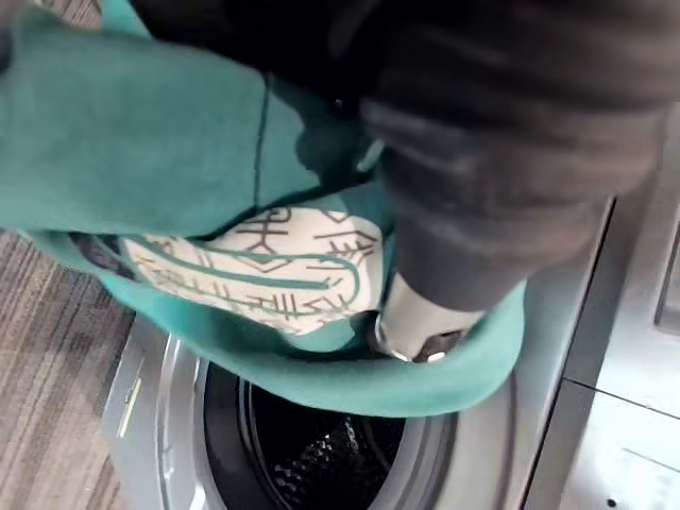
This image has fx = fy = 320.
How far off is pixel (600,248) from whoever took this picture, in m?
Roughly 0.154 m from the viewpoint.
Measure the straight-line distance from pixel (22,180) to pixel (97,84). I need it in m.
The distance is about 0.026 m.
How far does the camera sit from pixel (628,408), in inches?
I'd say 5.1 in.
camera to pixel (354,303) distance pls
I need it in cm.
Somewhere near 8.2 cm.
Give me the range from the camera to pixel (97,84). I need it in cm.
The depth is 5.5 cm.
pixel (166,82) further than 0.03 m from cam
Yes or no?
yes
